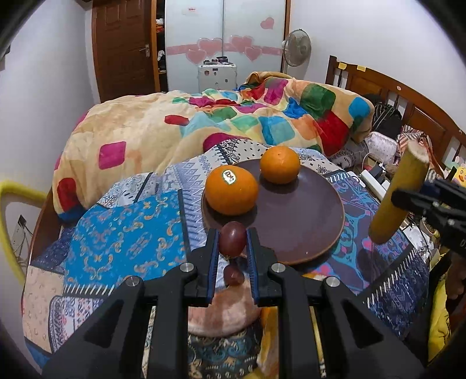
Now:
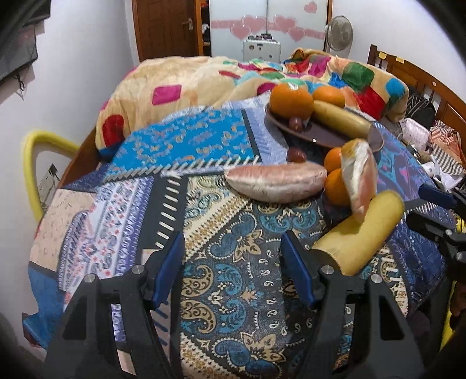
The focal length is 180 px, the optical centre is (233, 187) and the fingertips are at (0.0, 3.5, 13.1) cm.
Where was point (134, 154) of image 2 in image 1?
[81, 264]
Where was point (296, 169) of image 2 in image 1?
[229, 306]
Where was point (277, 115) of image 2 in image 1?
[215, 211]
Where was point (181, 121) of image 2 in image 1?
[117, 218]
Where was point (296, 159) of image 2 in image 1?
[232, 283]
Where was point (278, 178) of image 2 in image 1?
[208, 323]
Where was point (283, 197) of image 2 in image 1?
[216, 335]
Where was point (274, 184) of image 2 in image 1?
[205, 329]
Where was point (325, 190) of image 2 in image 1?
[259, 323]
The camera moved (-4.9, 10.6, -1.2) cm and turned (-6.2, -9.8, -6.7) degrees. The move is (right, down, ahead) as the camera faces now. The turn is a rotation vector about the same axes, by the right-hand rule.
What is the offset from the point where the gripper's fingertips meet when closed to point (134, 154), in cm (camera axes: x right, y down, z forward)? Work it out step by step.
Match in image 1: (81, 264)
Lens distortion: too large to triangulate
Estimated depth ≈ 21.5 cm
Right of the camera ≈ -13.5 cm
Down from the camera ≈ -4.5 cm
Offset = (right, down, depth) - fingertips = (-13.5, -4.5, 21.5) - (0.0, 3.5, 13.1) = (-13.5, -8.0, 8.4) cm
Between the fingers? no
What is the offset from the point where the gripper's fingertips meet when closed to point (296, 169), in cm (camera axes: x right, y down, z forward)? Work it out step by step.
Match in image 1: (229, 306)
Lens distortion: too large to triangulate
Estimated depth ≈ 15.2 cm
Right of the camera ≈ 5.6 cm
Down from the camera ≈ -1.7 cm
Offset = (right, down, depth) - fingertips = (5.6, -1.7, 15.2) - (0.0, 3.5, 13.1) = (5.6, -5.2, 2.1) cm
Between the fingers? no
